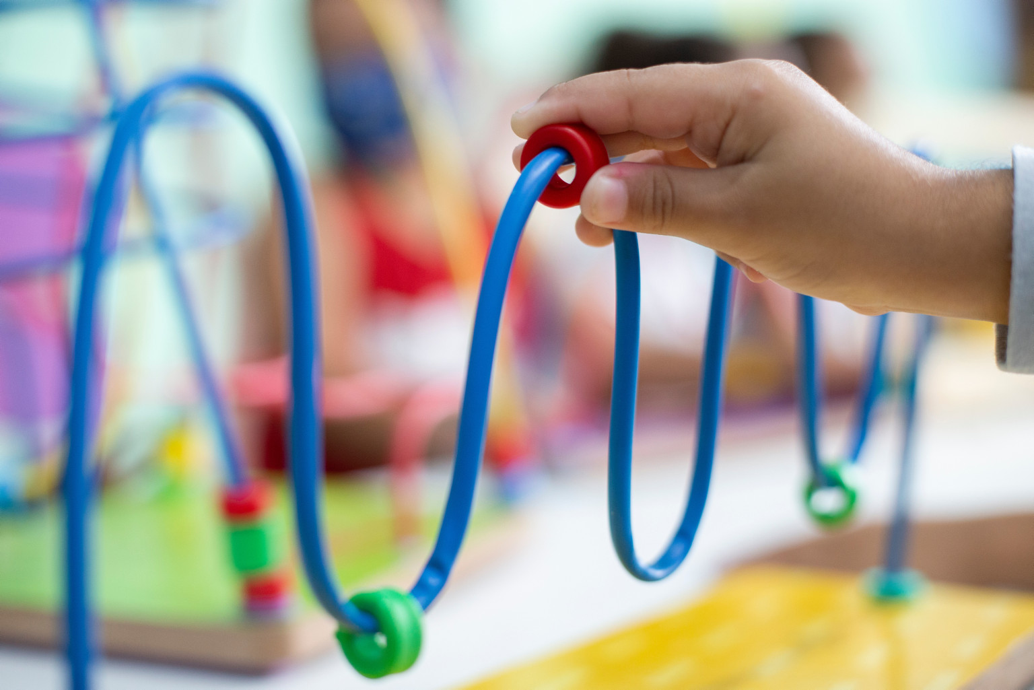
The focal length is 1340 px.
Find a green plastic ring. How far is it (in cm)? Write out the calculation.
Pixel: (389, 637)
Edges: (363, 674), (404, 594)
Span in pixels = sqrt((404 - 363)**2 + (674 - 594)**2) = 90 px
True span ~ 2.3 cm
Depth = focal length * true span / span in pixels = 1340 * 2.3 / 90 = 34.2 cm
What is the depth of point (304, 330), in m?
0.39
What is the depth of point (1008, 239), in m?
0.34
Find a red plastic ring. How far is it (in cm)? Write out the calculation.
Pixel: (577, 150)
Edges: (563, 207), (570, 123)
Span in pixels = sqrt((570 - 563)**2 + (207 - 123)**2) = 84 px
True span ~ 2.2 cm
Depth = focal length * true span / span in pixels = 1340 * 2.2 / 84 = 35.1 cm
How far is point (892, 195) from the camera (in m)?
0.34
